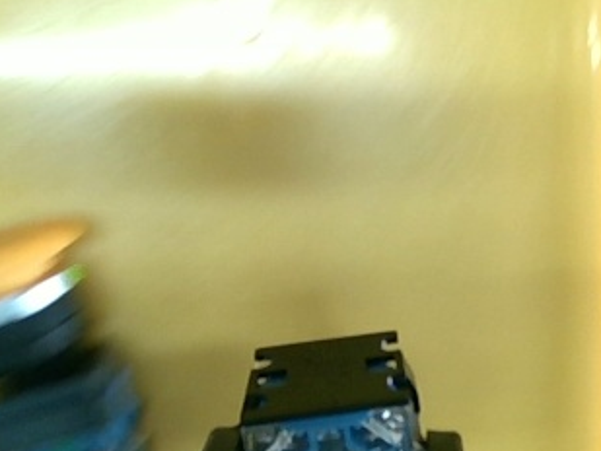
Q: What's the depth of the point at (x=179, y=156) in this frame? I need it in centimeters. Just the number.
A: 22.1
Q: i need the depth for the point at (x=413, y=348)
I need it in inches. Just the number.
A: 9.3
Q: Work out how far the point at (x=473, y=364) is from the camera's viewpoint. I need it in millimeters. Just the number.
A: 239
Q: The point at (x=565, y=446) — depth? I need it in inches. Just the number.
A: 9.7
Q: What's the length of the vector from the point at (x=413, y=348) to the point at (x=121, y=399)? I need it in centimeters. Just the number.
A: 8.8
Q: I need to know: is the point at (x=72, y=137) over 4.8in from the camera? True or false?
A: true
